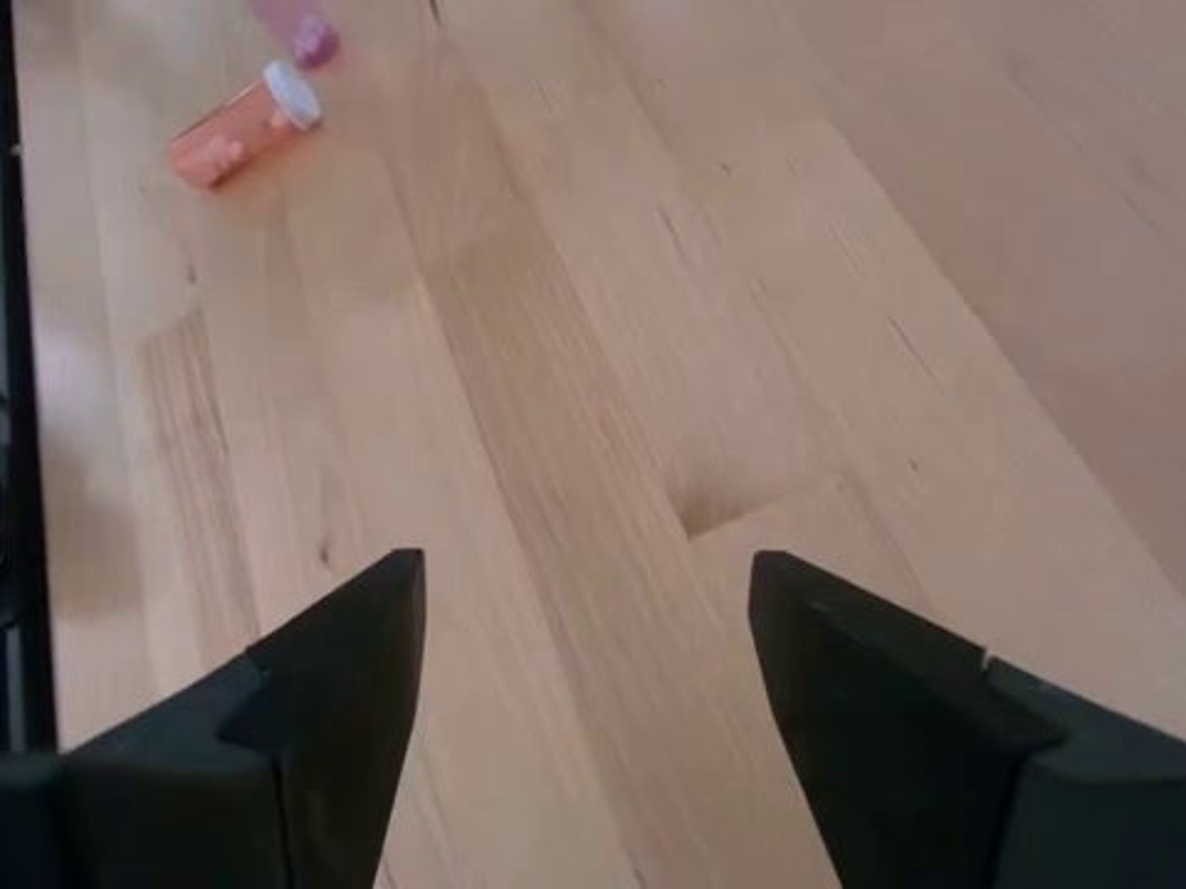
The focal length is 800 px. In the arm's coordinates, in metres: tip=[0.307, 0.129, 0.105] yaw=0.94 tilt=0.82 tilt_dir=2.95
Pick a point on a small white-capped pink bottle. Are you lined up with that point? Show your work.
Small white-capped pink bottle: pixel (273, 109)
Spot straight below the gripper: (750, 656)
Offset right in the image ≈ -0.168 m
Offset up in the image ≈ 0.225 m
Image right, in the arm's axes = (cos(yaw), sin(yaw)) = (cos(0.94), sin(0.94)) = (0.590, 0.808)
Image up, in the arm's axes = (-sin(yaw), cos(yaw)) = (-0.808, 0.590)
Move = offset right * image right + offset up * image up = -0.168 * (0.590, 0.808) + 0.225 * (-0.808, 0.590) = (-0.281, -0.003) m
Goal = tip + move = (0.307, 0.129) + (-0.281, -0.003) = (0.026, 0.126) m
Length of the move = sqrt((-0.281)^2 + (-0.003)^2) = 0.281 m
Lined up (within 0.02 m)? 0.281 >= 0.02, so no
